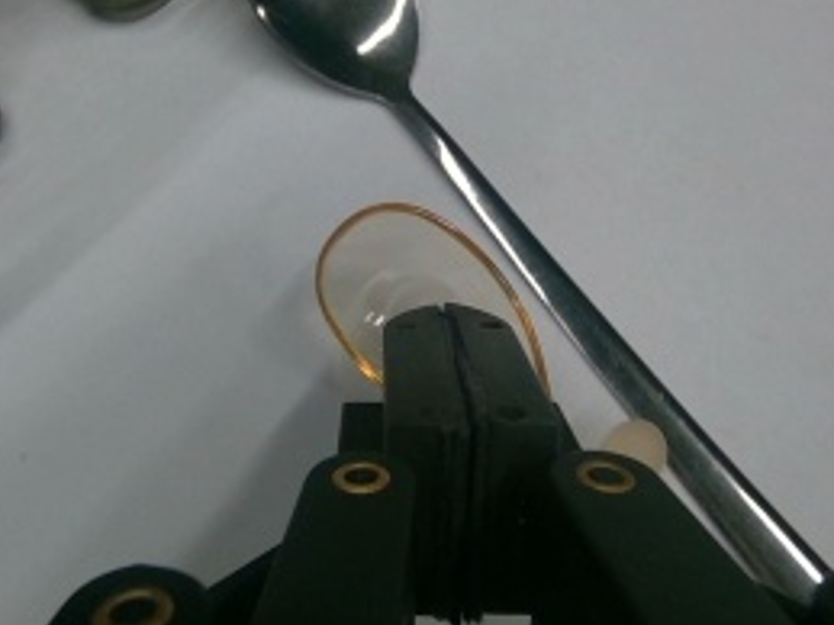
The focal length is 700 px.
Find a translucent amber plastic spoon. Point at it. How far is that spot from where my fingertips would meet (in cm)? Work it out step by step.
Where the fingertips would meet: pixel (440, 358), depth ≈ 11.2 cm
Translucent amber plastic spoon: pixel (404, 278), depth ≈ 11.1 cm
Forward = object depth − fingertip depth = 11.1 − 11.2 = -0.1 cm
Right of the fingertips ≈ -0.6 cm
Down from the fingertips ≈ -1.3 cm
Straight-line distance = √(forward² + right² + down²) = √((-0.1)² + (-0.6)² + (-1.3)²) = 1.4 cm
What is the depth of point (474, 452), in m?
0.07
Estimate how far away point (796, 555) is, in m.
0.10
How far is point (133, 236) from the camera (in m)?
0.13
